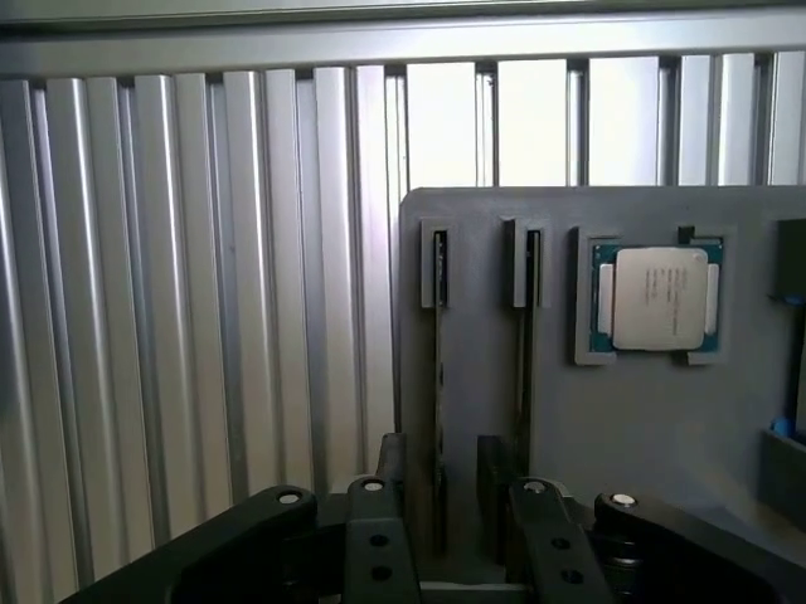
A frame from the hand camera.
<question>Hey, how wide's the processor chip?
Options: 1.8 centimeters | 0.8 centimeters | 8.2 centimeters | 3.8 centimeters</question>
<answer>3.8 centimeters</answer>
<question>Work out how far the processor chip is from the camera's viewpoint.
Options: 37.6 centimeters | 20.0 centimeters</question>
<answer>20.0 centimeters</answer>
